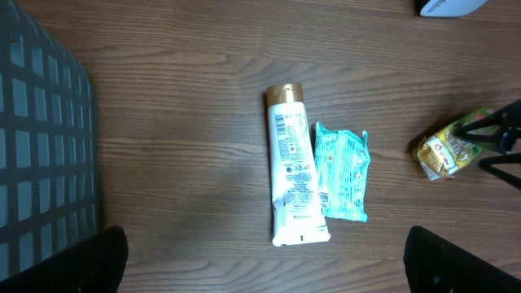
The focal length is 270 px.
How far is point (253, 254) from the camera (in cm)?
36.4
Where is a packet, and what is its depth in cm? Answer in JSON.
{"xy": [343, 159], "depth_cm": 35.6}
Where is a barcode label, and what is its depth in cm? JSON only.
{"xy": [279, 118], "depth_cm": 33.2}
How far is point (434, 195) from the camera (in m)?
0.40
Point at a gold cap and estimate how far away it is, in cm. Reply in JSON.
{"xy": [286, 93], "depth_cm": 33.1}
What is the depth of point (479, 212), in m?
0.41
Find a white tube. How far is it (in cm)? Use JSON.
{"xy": [299, 222], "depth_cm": 34.0}
